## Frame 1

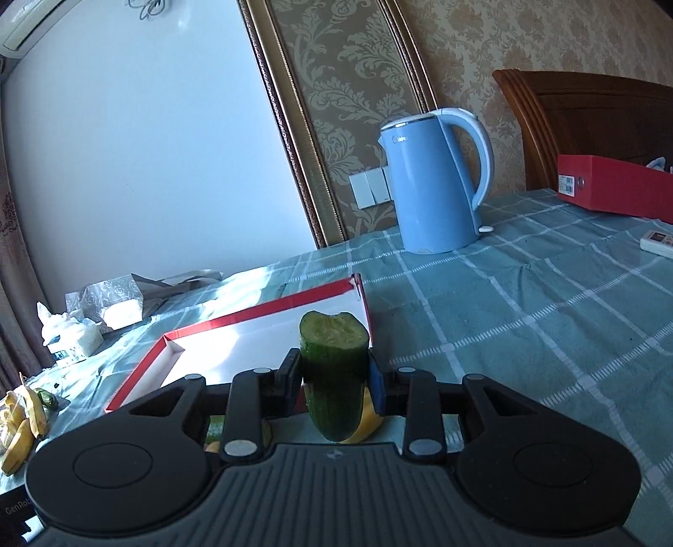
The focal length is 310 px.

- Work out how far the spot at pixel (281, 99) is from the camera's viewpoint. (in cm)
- roughly 68.5 cm
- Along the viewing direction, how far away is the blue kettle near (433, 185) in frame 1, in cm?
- roughly 47.3 cm
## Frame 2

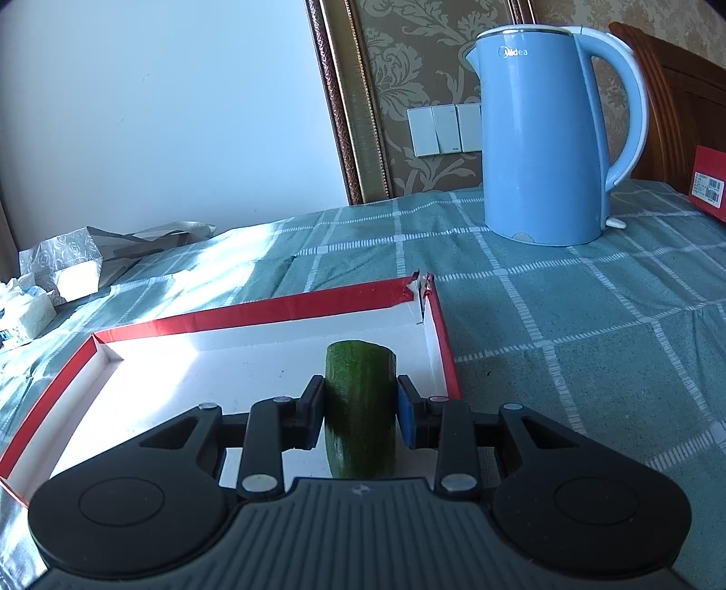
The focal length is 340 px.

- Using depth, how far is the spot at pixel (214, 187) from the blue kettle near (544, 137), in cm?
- roughly 63.8 cm
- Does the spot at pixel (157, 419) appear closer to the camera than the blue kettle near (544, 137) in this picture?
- yes
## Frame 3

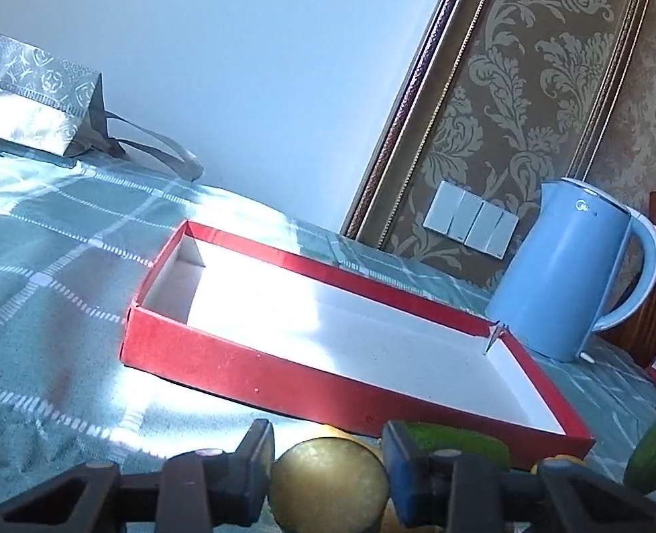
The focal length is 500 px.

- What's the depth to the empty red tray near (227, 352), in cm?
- roughly 23.8 cm
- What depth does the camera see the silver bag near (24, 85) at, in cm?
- roughly 51.7 cm
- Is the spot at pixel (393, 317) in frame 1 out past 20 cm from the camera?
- yes
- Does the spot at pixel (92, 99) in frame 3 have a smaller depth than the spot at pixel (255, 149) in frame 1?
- yes
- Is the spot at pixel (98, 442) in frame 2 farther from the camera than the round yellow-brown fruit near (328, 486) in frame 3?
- yes
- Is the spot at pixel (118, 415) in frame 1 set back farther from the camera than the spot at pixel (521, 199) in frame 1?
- no
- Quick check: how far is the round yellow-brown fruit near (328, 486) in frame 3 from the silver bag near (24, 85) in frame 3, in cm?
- roughly 62.5 cm
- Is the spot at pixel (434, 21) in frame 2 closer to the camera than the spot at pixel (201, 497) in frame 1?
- no
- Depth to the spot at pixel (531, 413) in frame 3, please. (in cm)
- roughly 37.4 cm
